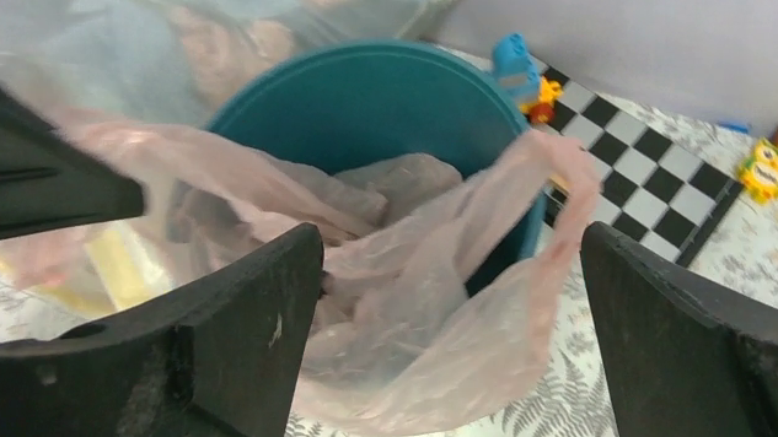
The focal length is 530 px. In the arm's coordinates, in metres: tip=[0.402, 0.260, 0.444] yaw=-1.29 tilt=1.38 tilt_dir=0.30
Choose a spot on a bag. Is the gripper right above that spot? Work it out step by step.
Bag: pixel (444, 285)
Going straight down, the gripper lands at: (472, 311)
Gap right in the picture ≈ -0.015 m
Gap up in the picture ≈ 0.020 m
Picture right, in the arm's axes = (cos(yaw), sin(yaw)) = (cos(-1.29), sin(-1.29)) = (0.277, -0.961)
Picture up, in the arm's axes = (-sin(yaw), cos(yaw)) = (0.961, 0.277)
Move = gap right × picture right + gap up × picture up = -0.015 × (0.277, -0.961) + 0.020 × (0.961, 0.277) = (0.015, 0.020) m
Goal = tip + move = (0.402, 0.260) + (0.015, 0.020) = (0.417, 0.280) m
Length of the move = √(0.015² + 0.020²) = 0.025 m
Lined up (within 0.02 m)? 0.025 ≥ 0.02, so no
